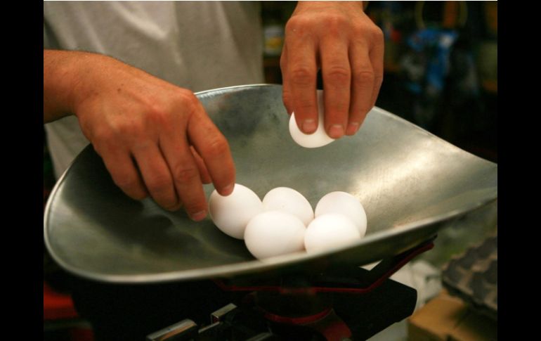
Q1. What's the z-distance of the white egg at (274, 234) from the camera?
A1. 61.0 cm

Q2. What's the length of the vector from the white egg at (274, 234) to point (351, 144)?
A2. 14.7 cm

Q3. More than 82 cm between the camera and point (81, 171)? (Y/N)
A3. N

